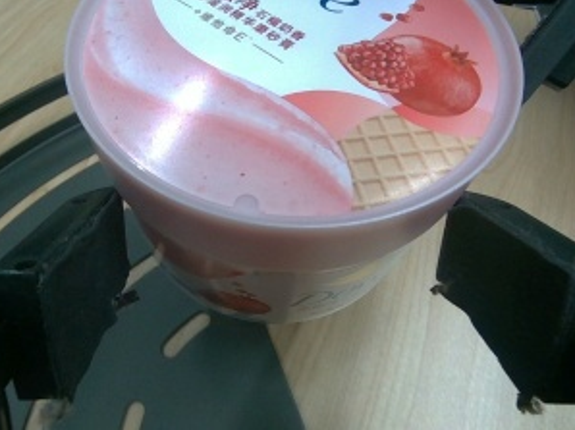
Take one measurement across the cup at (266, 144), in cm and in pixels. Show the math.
Physical size ≈ 6.9 cm
Opposite edges: (95, 144), (502, 144)
Size in the image = 502 − 95 = 407 px
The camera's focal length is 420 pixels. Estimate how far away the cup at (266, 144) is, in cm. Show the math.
Distance = focal length × physical size / size in the image = 420 × 6.9 / 407 = 7.1 cm
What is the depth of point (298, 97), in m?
0.075
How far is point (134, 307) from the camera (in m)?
0.196
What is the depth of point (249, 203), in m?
0.066
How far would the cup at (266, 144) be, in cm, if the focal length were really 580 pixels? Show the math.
Distance = focal length × physical size / size in the image = 580 × 6.9 / 407 = 9.8 cm
